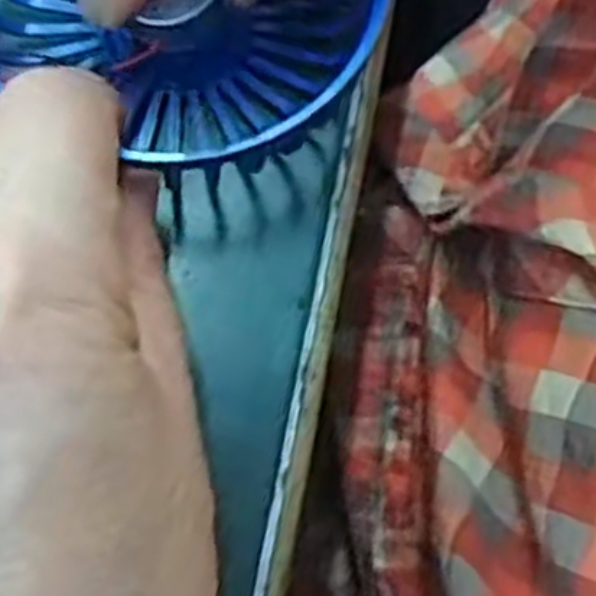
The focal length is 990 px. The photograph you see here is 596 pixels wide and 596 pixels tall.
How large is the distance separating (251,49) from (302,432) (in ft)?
0.278

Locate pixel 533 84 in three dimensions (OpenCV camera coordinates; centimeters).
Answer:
(7.4, -6.8, 31.5)

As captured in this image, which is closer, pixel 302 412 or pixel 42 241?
pixel 42 241

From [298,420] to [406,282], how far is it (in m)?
0.149

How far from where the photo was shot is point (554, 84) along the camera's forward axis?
309mm

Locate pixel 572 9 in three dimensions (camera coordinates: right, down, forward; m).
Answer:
(0.084, -0.089, 0.306)

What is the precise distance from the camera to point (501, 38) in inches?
14.61

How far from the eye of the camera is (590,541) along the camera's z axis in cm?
23.4

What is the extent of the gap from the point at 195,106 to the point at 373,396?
163mm

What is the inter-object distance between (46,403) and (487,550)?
15.6cm

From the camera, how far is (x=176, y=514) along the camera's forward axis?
0.146m

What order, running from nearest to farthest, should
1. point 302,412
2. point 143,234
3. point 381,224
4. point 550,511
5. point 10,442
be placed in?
1. point 10,442
2. point 143,234
3. point 302,412
4. point 550,511
5. point 381,224

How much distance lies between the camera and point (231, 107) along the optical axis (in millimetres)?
219

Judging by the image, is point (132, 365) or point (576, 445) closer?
point (132, 365)

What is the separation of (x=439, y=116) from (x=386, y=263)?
57mm

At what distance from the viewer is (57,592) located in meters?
0.135

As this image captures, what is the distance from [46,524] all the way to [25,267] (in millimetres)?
35

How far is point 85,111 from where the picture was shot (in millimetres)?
162

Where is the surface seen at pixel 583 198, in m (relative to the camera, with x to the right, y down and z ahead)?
(0.075, -0.027, 0.266)

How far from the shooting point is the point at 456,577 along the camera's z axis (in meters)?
0.253

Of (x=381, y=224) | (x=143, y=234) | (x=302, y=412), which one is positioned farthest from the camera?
(x=381, y=224)

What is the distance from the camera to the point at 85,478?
0.444 feet

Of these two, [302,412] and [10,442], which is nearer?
[10,442]
